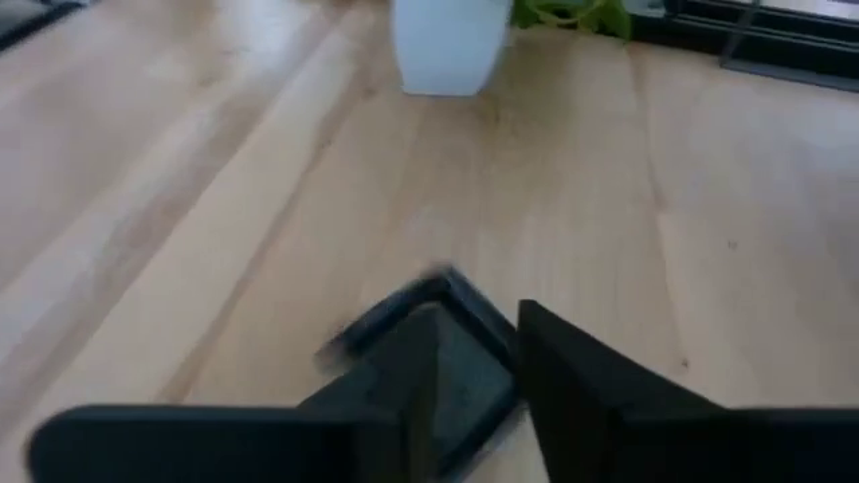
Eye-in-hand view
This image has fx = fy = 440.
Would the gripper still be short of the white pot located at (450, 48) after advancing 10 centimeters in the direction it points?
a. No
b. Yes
b. Yes
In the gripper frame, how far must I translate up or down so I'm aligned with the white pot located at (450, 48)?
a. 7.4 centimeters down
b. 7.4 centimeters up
b. 7.4 centimeters up
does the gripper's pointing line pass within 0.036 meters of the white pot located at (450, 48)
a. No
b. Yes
a. No
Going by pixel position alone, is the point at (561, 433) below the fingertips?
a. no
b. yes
b. yes
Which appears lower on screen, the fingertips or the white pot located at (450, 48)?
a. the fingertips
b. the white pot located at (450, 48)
a. the fingertips
